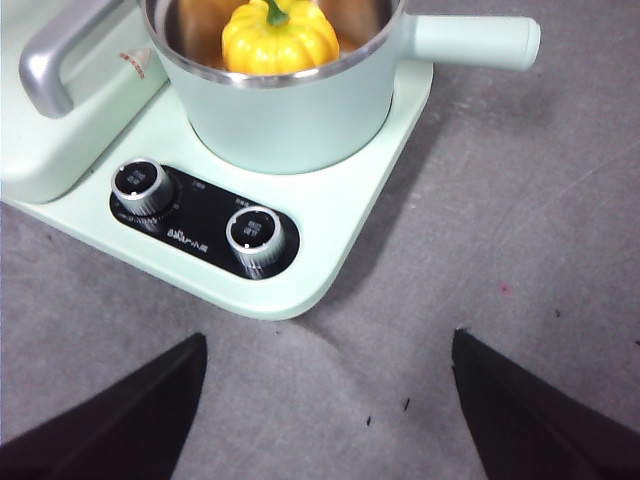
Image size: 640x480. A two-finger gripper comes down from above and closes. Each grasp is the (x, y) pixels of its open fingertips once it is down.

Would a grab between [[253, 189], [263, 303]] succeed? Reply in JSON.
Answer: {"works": false, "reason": "blocked"}

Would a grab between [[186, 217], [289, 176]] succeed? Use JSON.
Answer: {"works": false, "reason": "misses"}

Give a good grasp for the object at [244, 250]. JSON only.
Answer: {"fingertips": [[215, 257], [299, 227]]}

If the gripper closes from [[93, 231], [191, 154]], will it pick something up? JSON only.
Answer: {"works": false, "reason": "blocked"}

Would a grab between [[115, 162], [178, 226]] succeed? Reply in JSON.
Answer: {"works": true}

